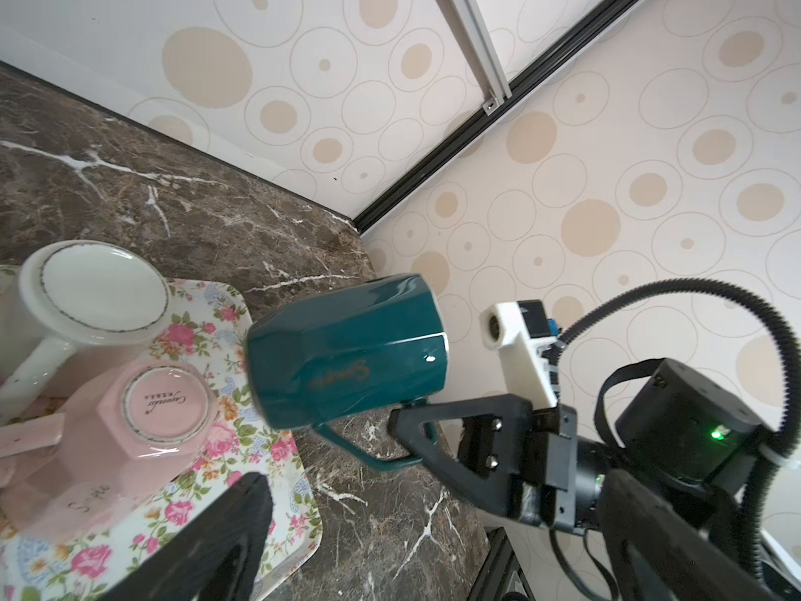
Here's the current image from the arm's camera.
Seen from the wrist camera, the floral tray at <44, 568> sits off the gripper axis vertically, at 0.144 m down.
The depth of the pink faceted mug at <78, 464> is 0.179 m.
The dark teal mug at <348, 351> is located 0.104 m from the end effector's fingertips.
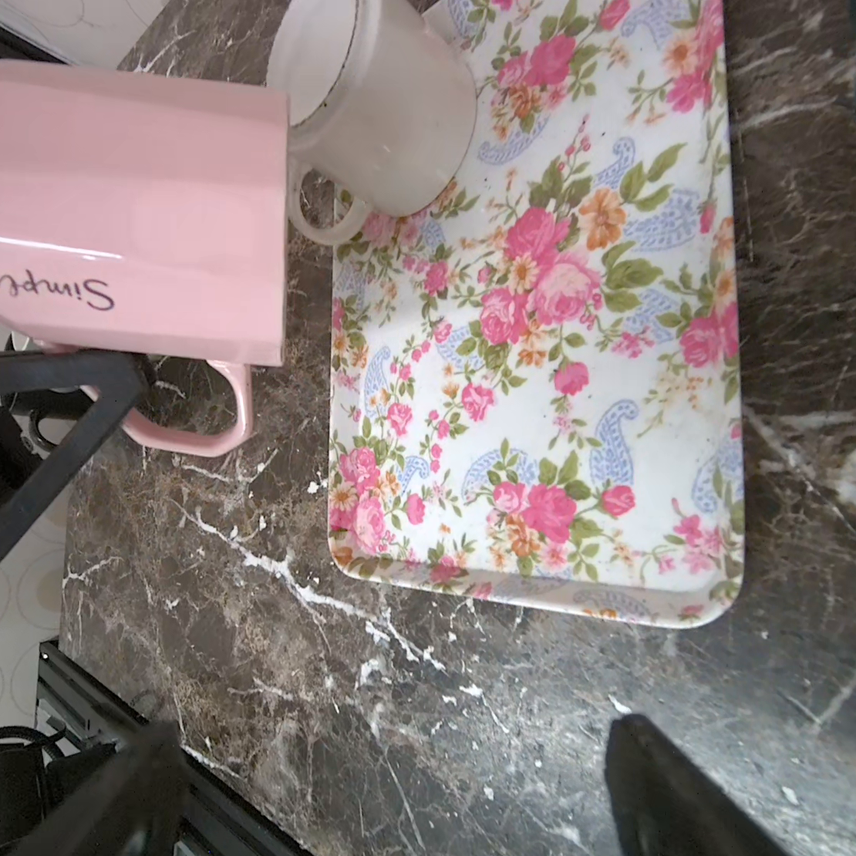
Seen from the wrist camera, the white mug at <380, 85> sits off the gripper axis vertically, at 0.119 m up.
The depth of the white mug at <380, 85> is 0.232 m.
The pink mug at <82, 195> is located 0.151 m from the end effector's fingertips.
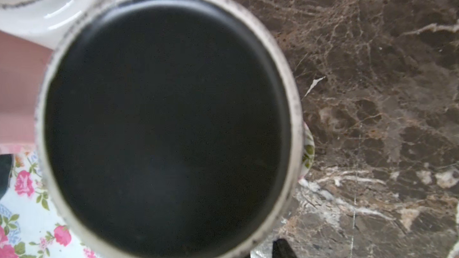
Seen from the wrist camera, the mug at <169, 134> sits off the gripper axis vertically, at 0.059 m up.
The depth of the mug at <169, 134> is 0.062 m.
